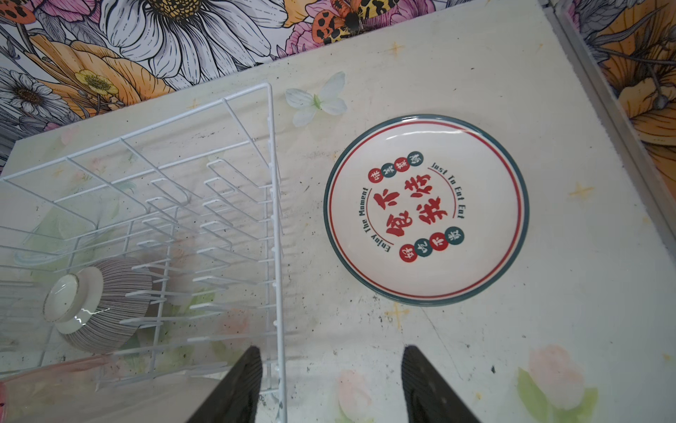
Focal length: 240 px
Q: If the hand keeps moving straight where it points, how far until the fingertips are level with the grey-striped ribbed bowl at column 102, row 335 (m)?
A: Roughly 0.128 meters.
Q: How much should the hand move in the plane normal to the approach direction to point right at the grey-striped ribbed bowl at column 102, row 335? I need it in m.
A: It's 0.259 meters to the left and 0.139 meters down.
